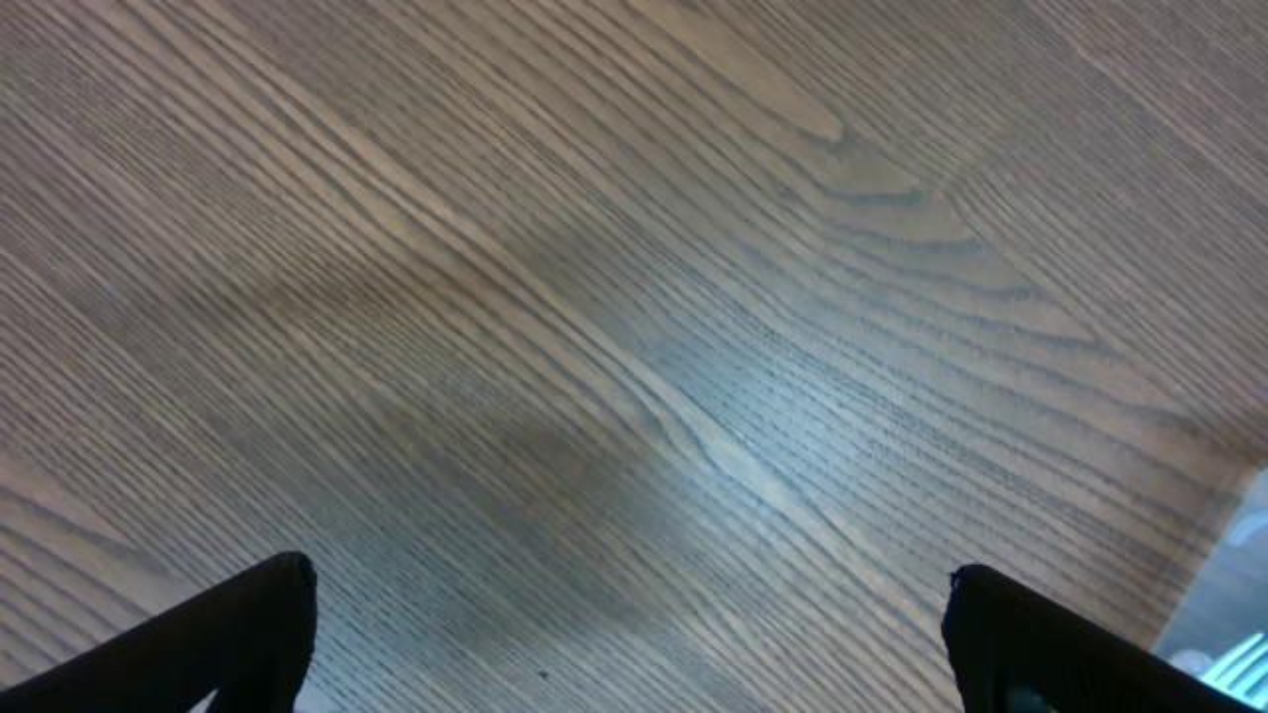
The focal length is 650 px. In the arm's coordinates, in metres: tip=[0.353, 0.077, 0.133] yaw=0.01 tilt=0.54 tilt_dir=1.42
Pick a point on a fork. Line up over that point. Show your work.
Fork: pixel (1235, 674)
Spot straight below the gripper: (595, 478)
Error right in the image ≈ 0.252 m
Error up in the image ≈ -0.076 m
Image right, in the arm's axes = (cos(yaw), sin(yaw)) = (cos(0.01), sin(0.01)) = (1.000, 0.010)
Image up, in the arm's axes = (-sin(yaw), cos(yaw)) = (-0.010, 1.000)
Move = error right × image right + error up × image up = 0.252 × (1.000, 0.010) + (-0.076) × (-0.010, 1.000) = (0.253, -0.073) m
Target = tip + move = (0.353, 0.077) + (0.253, -0.073) = (0.606, 0.004) m
Length of the move = √(0.253² + (-0.073)²) = 0.263 m
Lined up before moving (within 0.02 m)? 0.263 ≥ 0.02, so no
